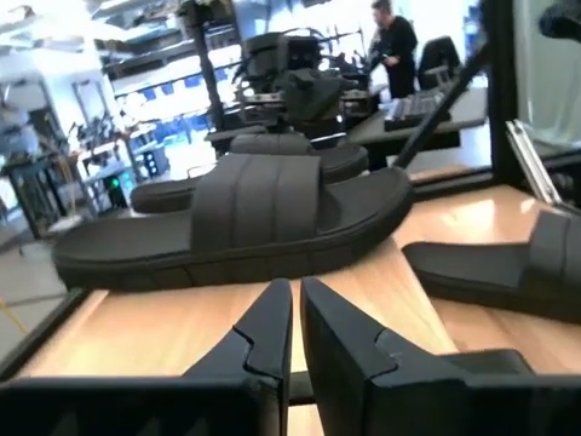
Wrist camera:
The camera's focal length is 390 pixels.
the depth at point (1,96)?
3.706 m.

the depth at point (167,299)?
0.226 m.

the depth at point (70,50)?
4.039 m.

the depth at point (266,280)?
0.222 m.

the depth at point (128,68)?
4.283 m.

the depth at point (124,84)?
4.273 m.

